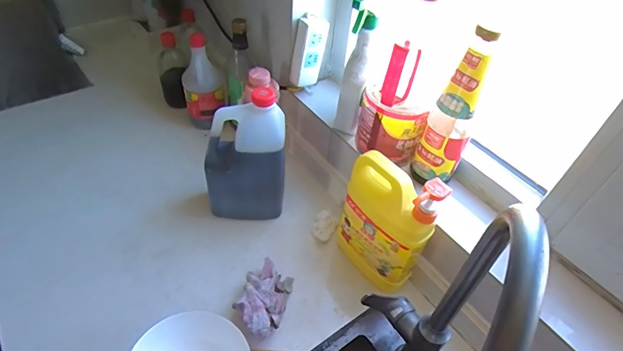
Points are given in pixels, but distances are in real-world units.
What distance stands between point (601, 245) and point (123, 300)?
69.3 cm

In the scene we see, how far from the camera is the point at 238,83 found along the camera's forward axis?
82.5cm

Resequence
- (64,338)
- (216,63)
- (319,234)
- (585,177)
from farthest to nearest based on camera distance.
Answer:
(216,63)
(319,234)
(64,338)
(585,177)

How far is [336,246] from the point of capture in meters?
0.708

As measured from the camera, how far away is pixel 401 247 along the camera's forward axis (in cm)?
56.2

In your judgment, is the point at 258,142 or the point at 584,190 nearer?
the point at 584,190

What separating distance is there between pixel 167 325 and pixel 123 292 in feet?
0.553

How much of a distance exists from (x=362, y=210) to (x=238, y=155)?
212 mm

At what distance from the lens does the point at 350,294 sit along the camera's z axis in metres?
0.658

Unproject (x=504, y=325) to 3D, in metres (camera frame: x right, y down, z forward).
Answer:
(0.116, 0.090, 0.235)

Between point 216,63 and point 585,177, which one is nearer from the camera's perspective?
point 585,177

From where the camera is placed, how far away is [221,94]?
0.848 metres

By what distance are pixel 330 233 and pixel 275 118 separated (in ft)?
0.813

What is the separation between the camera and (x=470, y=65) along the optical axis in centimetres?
50.8

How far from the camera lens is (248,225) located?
2.386 feet

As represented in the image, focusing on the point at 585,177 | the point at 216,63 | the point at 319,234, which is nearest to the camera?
the point at 585,177

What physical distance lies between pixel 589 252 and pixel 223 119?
55.4 cm

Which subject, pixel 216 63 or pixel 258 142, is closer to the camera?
pixel 258 142

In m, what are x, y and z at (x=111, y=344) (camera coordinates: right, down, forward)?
(-0.299, 0.252, 0.581)

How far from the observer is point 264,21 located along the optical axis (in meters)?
0.791

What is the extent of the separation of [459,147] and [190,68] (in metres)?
0.571

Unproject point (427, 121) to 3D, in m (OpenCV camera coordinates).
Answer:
(0.179, -0.083, 0.601)

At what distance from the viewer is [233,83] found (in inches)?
32.67
